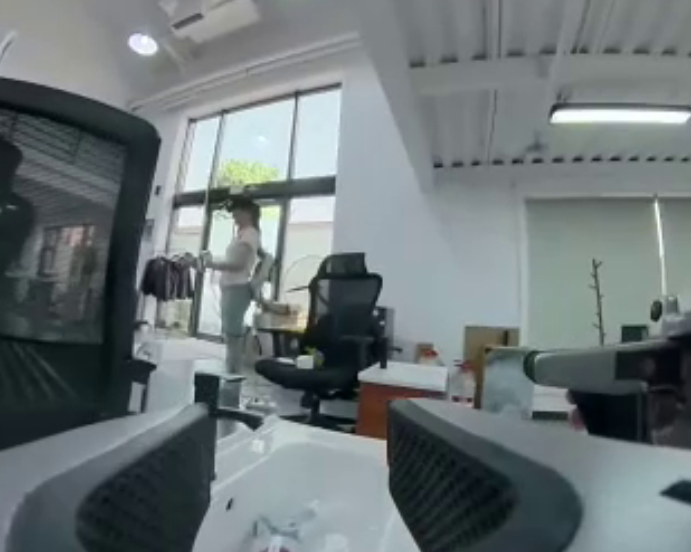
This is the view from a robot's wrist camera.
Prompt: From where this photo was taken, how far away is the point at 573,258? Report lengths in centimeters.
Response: 361.4 centimeters

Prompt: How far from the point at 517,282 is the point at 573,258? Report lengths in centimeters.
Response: 72.6 centimeters

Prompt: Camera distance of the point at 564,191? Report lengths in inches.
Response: 143.8 inches

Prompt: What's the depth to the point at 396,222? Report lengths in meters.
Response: 4.243 meters

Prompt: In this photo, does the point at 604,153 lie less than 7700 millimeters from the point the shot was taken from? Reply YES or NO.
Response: YES

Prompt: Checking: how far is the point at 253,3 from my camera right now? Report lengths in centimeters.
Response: 399.2 centimeters

